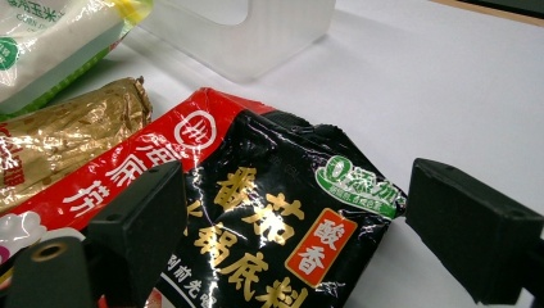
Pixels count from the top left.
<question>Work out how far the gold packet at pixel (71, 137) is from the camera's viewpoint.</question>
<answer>0.164 m</answer>
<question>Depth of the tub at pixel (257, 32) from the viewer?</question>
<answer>0.205 m</answer>
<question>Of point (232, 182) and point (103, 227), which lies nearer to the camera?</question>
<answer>point (103, 227)</answer>
